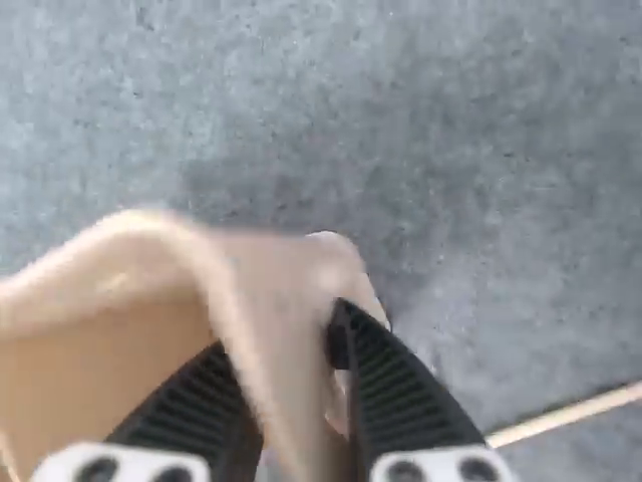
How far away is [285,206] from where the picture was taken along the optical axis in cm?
22.9

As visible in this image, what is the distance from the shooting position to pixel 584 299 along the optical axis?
19.8 cm

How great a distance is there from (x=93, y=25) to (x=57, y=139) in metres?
0.067

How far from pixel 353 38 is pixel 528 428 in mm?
198

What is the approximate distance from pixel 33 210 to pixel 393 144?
21.1cm

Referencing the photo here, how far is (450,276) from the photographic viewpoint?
0.691 ft

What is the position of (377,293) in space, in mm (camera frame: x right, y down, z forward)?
(23, 25, 218)

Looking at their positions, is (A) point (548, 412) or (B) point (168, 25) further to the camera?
(B) point (168, 25)

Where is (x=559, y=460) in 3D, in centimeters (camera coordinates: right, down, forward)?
(10.1, 9.7, 20.0)

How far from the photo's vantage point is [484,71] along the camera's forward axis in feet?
0.679

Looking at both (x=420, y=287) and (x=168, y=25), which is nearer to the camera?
(x=420, y=287)

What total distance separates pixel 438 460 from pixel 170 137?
217 millimetres

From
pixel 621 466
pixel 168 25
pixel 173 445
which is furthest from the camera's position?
pixel 168 25

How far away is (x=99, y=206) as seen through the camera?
254 mm

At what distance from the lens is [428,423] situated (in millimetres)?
86

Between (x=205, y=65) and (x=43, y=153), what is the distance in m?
0.111

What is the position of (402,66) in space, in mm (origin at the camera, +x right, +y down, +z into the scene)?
(34, -83, 215)

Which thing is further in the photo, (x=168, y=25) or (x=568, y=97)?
(x=168, y=25)

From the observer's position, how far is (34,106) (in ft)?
0.862

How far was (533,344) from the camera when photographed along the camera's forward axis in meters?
0.203

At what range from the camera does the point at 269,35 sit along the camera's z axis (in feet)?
0.754

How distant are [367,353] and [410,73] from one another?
0.503 feet

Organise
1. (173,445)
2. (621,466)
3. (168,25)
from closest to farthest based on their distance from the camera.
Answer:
(173,445) → (621,466) → (168,25)
